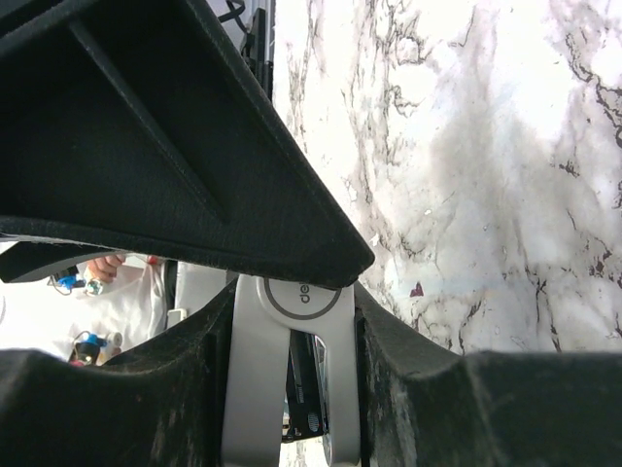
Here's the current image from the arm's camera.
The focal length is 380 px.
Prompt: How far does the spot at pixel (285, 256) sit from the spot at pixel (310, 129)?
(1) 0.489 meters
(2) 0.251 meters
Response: 2

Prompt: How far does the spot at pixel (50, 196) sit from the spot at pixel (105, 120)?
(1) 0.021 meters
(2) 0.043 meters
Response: 1

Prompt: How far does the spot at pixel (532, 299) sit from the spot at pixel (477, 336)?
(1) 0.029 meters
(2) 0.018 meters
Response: 1

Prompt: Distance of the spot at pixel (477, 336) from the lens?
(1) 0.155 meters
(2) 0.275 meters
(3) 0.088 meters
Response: 1

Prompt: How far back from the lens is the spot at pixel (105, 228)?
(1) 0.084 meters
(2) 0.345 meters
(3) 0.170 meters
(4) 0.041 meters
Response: 1

